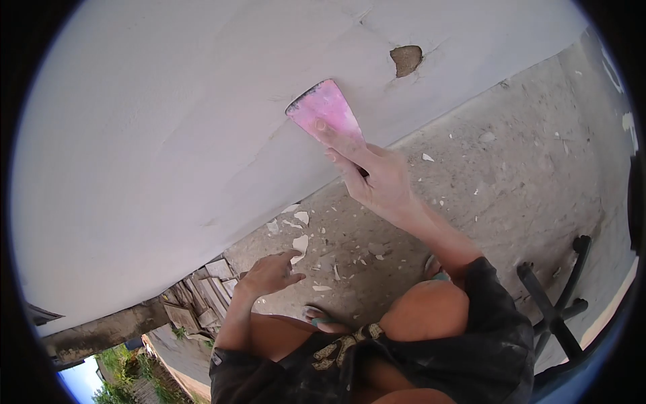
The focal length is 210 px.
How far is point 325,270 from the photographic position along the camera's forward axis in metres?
0.620

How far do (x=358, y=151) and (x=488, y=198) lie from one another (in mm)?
465

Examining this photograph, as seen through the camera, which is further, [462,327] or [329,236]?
[329,236]

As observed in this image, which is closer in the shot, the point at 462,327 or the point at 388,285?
the point at 462,327

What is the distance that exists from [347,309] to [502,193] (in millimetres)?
589

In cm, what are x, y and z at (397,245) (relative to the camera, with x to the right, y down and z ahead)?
(18.7, 11.4, 53.2)

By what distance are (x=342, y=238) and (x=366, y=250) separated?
0.076 meters

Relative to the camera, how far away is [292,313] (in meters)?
0.696

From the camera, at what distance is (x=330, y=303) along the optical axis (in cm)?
63.4

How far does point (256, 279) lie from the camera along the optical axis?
327 millimetres

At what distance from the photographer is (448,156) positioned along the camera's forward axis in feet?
1.495

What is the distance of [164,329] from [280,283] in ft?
7.091

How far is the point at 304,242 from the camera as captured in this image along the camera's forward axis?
2.063 feet

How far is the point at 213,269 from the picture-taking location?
0.826m

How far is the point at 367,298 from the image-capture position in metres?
0.589

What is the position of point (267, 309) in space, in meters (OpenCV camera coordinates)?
(-0.254, 0.441, 0.751)

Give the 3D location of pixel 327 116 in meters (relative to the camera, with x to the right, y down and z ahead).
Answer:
(-0.001, -0.077, 0.171)

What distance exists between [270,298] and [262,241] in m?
0.251

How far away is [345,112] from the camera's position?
17.3cm

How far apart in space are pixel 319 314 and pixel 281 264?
37.7 centimetres
